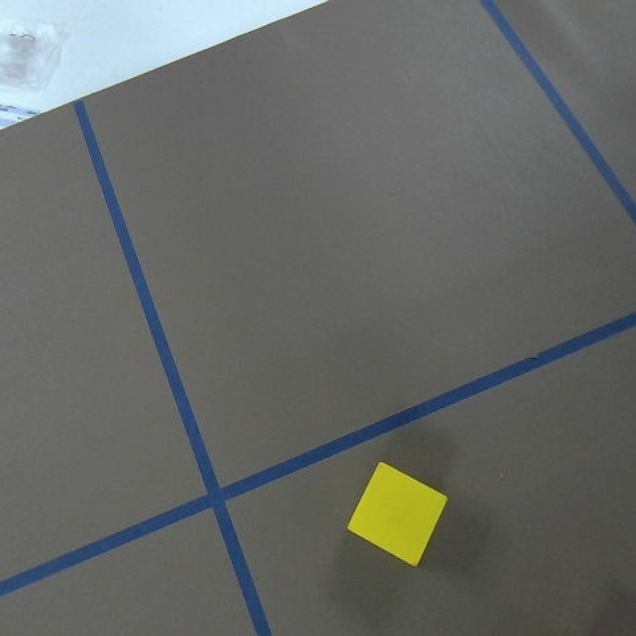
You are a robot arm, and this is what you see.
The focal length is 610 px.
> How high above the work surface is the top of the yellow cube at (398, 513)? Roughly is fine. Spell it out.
Five centimetres
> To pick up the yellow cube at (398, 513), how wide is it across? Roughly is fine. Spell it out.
Five centimetres
